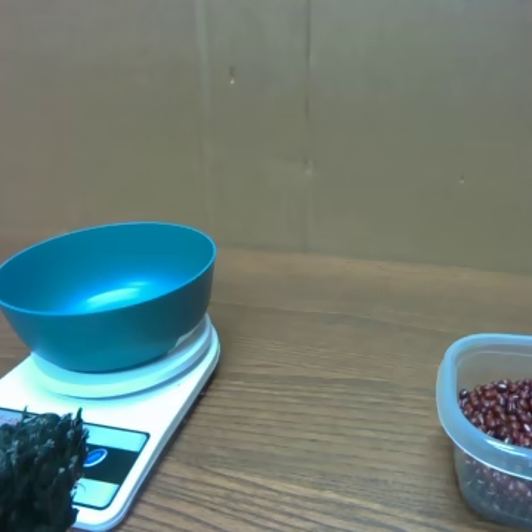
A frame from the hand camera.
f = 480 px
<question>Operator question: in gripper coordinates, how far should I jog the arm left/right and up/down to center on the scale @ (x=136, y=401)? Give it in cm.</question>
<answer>13.2 centimetres left, then 16.2 centimetres down</answer>
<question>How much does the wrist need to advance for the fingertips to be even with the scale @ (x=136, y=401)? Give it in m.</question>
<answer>0.200 metres</answer>
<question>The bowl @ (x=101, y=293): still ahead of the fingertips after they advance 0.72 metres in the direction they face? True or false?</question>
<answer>false</answer>
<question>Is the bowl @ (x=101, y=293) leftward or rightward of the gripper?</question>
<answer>left</answer>
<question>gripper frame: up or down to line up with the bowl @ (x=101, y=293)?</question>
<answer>down</answer>
